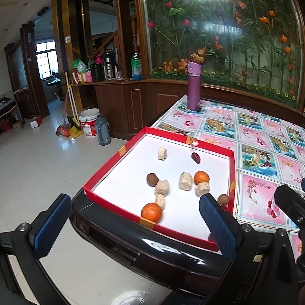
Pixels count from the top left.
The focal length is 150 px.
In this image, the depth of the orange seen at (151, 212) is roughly 216 millimetres.
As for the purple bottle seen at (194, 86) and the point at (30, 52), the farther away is the point at (30, 52).
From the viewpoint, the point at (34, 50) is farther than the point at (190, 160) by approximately 1601 millimetres.
